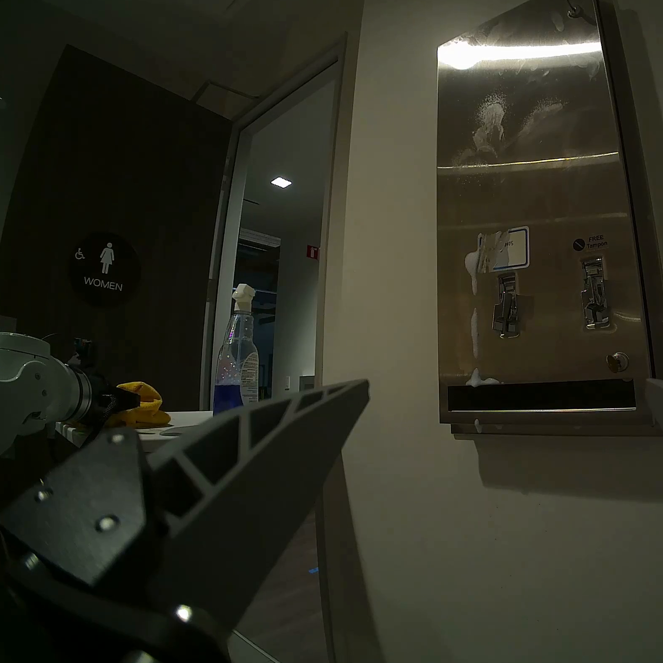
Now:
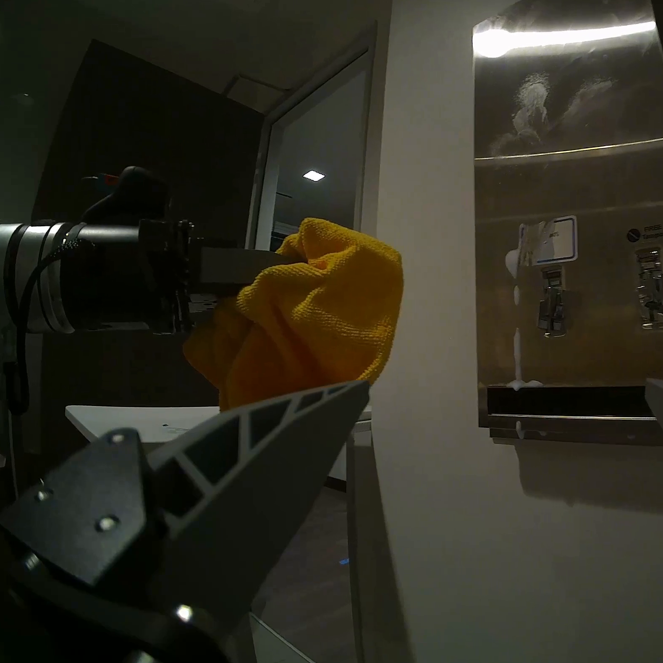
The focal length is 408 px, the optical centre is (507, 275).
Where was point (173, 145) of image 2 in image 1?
[142, 151]
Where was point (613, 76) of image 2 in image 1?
[563, 99]
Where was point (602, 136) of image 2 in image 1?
[553, 154]
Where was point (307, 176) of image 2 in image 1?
[274, 182]
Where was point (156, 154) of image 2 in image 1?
[126, 160]
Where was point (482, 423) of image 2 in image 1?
[443, 419]
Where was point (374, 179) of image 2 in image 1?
[342, 187]
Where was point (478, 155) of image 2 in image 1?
[441, 165]
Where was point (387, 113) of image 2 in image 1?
[355, 125]
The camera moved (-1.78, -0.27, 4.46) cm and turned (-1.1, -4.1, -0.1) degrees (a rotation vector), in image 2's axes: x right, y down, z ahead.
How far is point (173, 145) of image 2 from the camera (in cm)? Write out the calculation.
In image 1: (142, 151)
Lens distortion: too large to triangulate
Depth by eye ≈ 157.1 cm
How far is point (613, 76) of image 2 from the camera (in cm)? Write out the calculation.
In image 1: (563, 99)
Lens distortion: too large to triangulate
Depth by eye ≈ 52.5 cm
